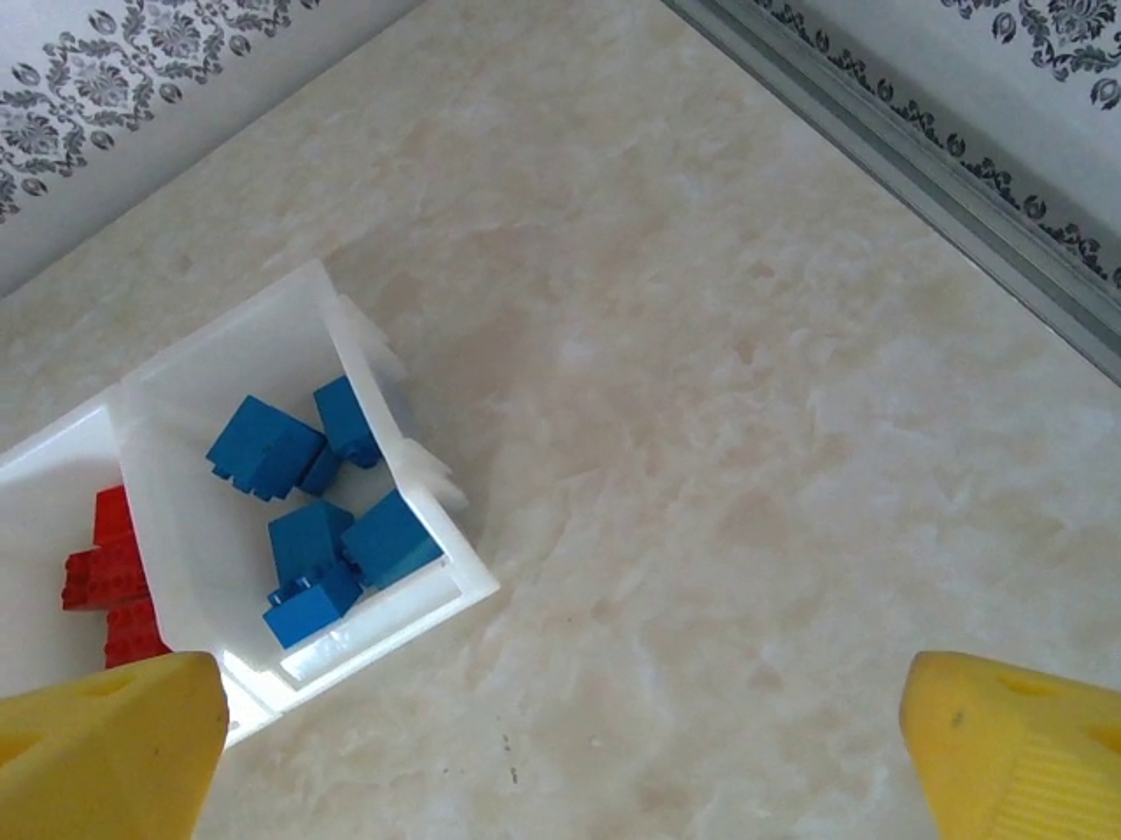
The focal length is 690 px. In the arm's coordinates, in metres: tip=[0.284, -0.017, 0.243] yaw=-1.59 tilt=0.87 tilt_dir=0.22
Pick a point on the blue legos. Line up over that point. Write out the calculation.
Blue legos: pixel (309, 513)
Where the gripper would land: (706, 698)
Gap right in the picture: about -0.187 m
Gap up in the picture: about 0.087 m
Picture right, in the arm's axes = (cos(yaw), sin(yaw)) = (cos(-1.59), sin(-1.59)) = (-0.019, -1.000)
Picture up, in the arm's axes = (-sin(yaw), cos(yaw)) = (1.000, -0.019)
Move = gap right * picture right + gap up * picture up = -0.187 * (-0.019, -1.000) + 0.087 * (1.000, -0.019) = (0.091, 0.185) m
New position = tip + move = (0.284, -0.017) + (0.091, 0.185) = (0.375, 0.168) m
Distance to move = sqrt(0.091^2 + 0.185^2) = 0.206 m
Lined up to begin with (within 0.02 m)? 0.206 >= 0.02, so no
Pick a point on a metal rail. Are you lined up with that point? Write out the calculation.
Metal rail: pixel (911, 149)
Where the gripper would land: (706, 698)
Gap right in the picture: about 0.141 m
Gap up in the picture: about 0.299 m
Picture right, in the arm's axes = (cos(yaw), sin(yaw)) = (cos(-1.59), sin(-1.59)) = (-0.019, -1.000)
Picture up, in the arm's axes = (-sin(yaw), cos(yaw)) = (1.000, -0.019)
Move = gap right * picture right + gap up * picture up = 0.141 * (-0.019, -1.000) + 0.299 * (1.000, -0.019) = (0.296, -0.147) m
New position = tip + move = (0.284, -0.017) + (0.296, -0.147) = (0.580, -0.164) m
Distance to move = sqrt(0.296^2 + (-0.147)^2) = 0.330 m
Lined up (within 0.02 m)? 0.330 >= 0.02, so no
